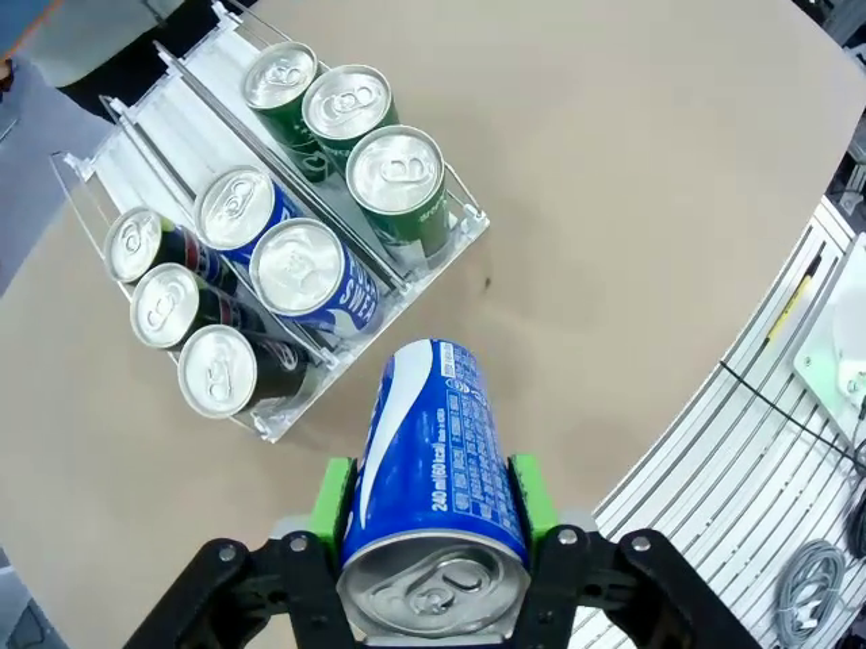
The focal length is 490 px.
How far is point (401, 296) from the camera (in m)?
0.376
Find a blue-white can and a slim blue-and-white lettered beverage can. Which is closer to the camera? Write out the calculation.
Blue-white can: at (241, 203), depth ~ 24.9 cm
Slim blue-and-white lettered beverage can: at (435, 557), depth ~ 10.0 cm
Comparison: 10.0 < 24.9
Answer: slim blue-and-white lettered beverage can
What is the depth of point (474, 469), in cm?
12.3
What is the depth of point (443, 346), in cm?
19.6
